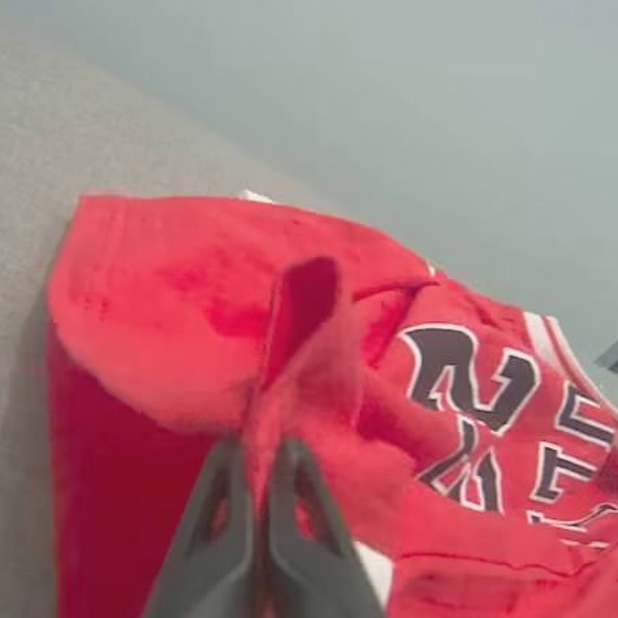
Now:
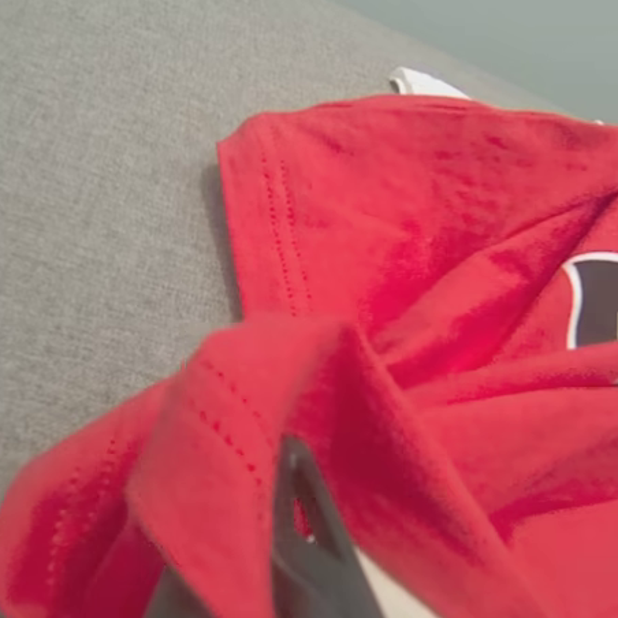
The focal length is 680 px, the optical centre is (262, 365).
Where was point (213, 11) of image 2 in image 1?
[88, 122]
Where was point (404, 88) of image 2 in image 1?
[246, 205]
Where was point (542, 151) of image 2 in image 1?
[311, 255]
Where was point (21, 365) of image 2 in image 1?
out of view
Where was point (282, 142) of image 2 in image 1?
[94, 222]
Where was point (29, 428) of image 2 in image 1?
out of view
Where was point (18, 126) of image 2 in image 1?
out of view
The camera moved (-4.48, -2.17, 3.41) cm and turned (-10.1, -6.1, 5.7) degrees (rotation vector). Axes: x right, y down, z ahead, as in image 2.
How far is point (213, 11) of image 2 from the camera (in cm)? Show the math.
Match in image 1: (88, 122)
Lens distortion: small
Corrected for the turn = (88, 122) rotated by (10.1, 6.1, -5.7) degrees = (122, 1)
Disparity in x = 122 − 213 = -91 px
Pixels from centre = 122 − 262 = -140 px
Depth = (focal length × move right − pixels from centre × move ahead) ÷ disparity = (680 × (-4.48) − (-140) × 3.41) ÷ (-91) = (-3046.4 − (-477.4)) ÷ (-91) = -2569 ÷ (-91) = 28.2 cm
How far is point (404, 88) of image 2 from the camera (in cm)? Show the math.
Match in image 1: (246, 205)
Lens distortion: small
Corrected for the turn = (246, 205) rotated by (10.1, 6.1, -5.7) degrees = (297, 70)
Disparity in x = 297 − 404 = -107 px
Pixels from centre = 297 − 262 = 35 px
Depth = (focal length × move right − pixels from centre × move ahead) ÷ disparity = (680 × (-4.48) − 35 × 3.41) ÷ (-107) = (-3046.4 − 119.35) ÷ (-107) = -3165.75 ÷ (-107) = 29.6 cm
